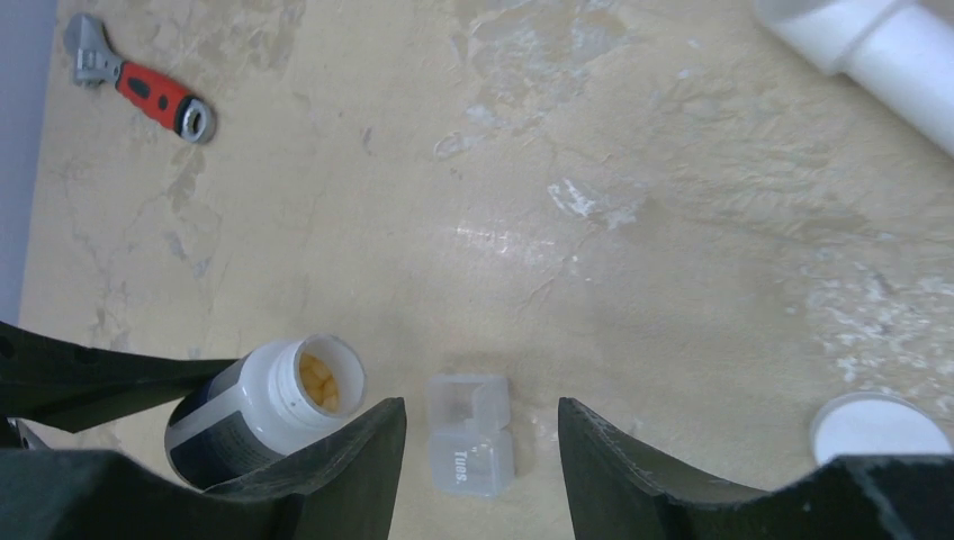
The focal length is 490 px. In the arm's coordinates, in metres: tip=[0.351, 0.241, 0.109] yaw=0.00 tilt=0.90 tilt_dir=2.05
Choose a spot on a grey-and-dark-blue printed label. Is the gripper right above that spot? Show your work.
Grey-and-dark-blue printed label: pixel (223, 452)
Going straight down, the gripper lands at: (584, 358)
Error right in the picture: about -0.113 m
Error up in the picture: about -0.032 m
Picture right, in the arm's axes = (cos(yaw), sin(yaw)) = (cos(0.00), sin(0.00)) = (1.000, 0.000)
Picture up, in the arm's axes = (-sin(yaw), cos(yaw)) = (0.000, 1.000)
Move = error right * picture right + error up * picture up = -0.113 * (1.000, 0.000) + (-0.032) * (0.000, 1.000) = (-0.113, -0.032) m
Goal = tip + move = (0.351, 0.241) + (-0.113, -0.032) = (0.238, 0.209) m
Distance to move = sqrt((-0.113)^2 + (-0.032)^2) = 0.117 m
Lined up (within 0.02 m)? 0.117 >= 0.02, so no
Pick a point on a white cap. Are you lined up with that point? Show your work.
White cap: pixel (865, 424)
Going straight down, the gripper lands at: (584, 358)
Error right in the picture: about 0.107 m
Error up in the picture: about -0.017 m
Picture right, in the arm's axes = (cos(yaw), sin(yaw)) = (cos(0.00), sin(0.00)) = (1.000, 0.000)
Picture up, in the arm's axes = (-sin(yaw), cos(yaw)) = (0.000, 1.000)
Move = error right * picture right + error up * picture up = 0.107 * (1.000, 0.000) + (-0.017) * (0.000, 1.000) = (0.107, -0.017) m
Goal = tip + move = (0.351, 0.241) + (0.107, -0.017) = (0.458, 0.224) m
Distance to move = sqrt(0.107^2 + (-0.017)^2) = 0.108 m
Lined up (within 0.02 m)? 0.108 >= 0.02, so no
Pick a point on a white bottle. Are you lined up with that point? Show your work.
White bottle: pixel (253, 416)
Going straight down, the gripper lands at: (584, 358)
Error right in the picture: about -0.093 m
Error up in the picture: about -0.016 m
Picture right, in the arm's axes = (cos(yaw), sin(yaw)) = (cos(0.00), sin(0.00)) = (1.000, 0.000)
Picture up, in the arm's axes = (-sin(yaw), cos(yaw)) = (0.000, 1.000)
Move = error right * picture right + error up * picture up = -0.093 * (1.000, 0.000) + (-0.016) * (0.000, 1.000) = (-0.093, -0.016) m
Goal = tip + move = (0.351, 0.241) + (-0.093, -0.016) = (0.258, 0.225) m
Distance to move = sqrt((-0.093)^2 + (-0.016)^2) = 0.094 m
Lined up (within 0.02 m)? 0.094 >= 0.02, so no
